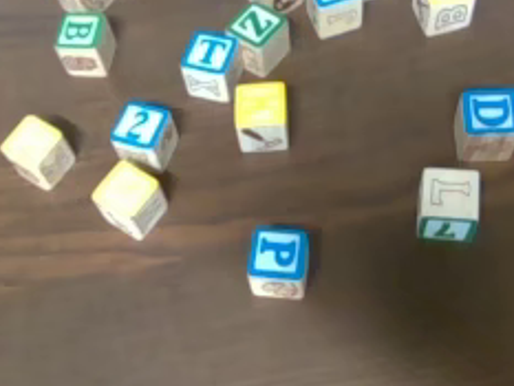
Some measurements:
How much jaw opening does the yellow cube at <131, 201> require?
=> Something like 3.8 cm.
